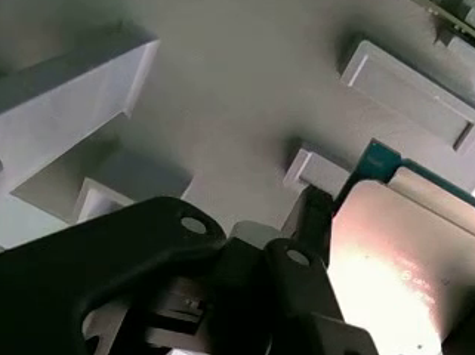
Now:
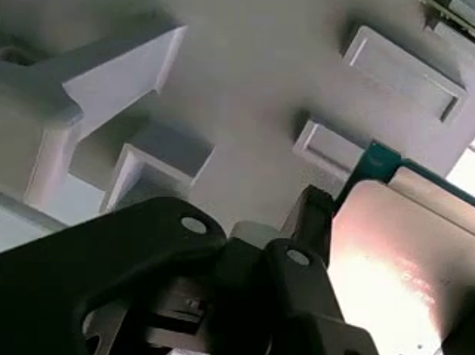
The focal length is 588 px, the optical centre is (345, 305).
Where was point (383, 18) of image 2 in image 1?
[388, 31]
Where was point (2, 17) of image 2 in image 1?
out of view
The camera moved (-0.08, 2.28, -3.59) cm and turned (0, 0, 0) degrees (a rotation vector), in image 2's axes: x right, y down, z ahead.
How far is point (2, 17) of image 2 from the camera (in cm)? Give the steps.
In image 1: out of view, so can't triangulate
Depth by eye ~ 26.1 cm
